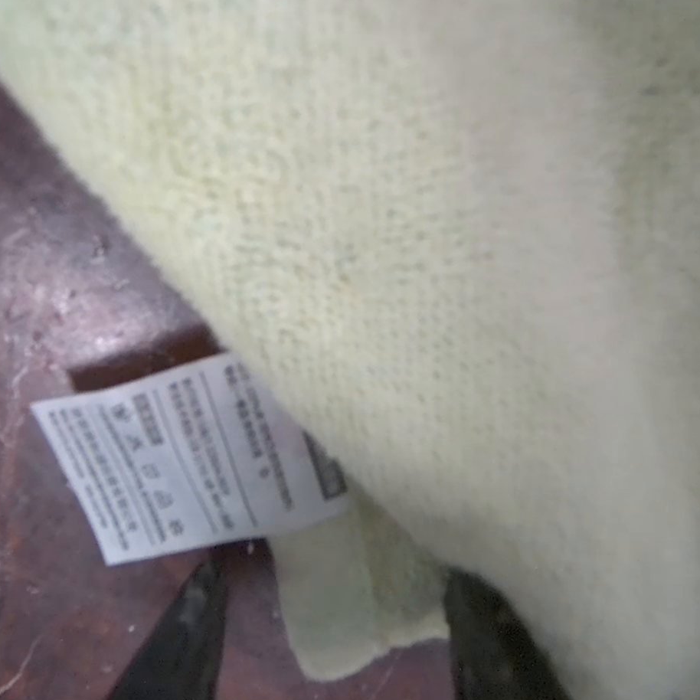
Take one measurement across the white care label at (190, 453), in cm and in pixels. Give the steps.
Actual span ≈ 3.1 cm
Opposite edges: (168, 370), (214, 544)
Span in the image = √((214 − 168)² + (544 − 370)²) = 180 px
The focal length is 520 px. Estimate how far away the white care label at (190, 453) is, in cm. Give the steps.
Distance = focal length × actual span ÷ span in the image = 520 × 3.1 ÷ 180 = 9.0 cm
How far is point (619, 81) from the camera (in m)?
0.066
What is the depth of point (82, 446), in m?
0.088
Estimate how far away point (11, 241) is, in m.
0.081
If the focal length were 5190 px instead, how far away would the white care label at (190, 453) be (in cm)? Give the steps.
Distance = focal length × actual span ÷ span in the image = 5190 × 3.1 ÷ 180 = 89.4 cm
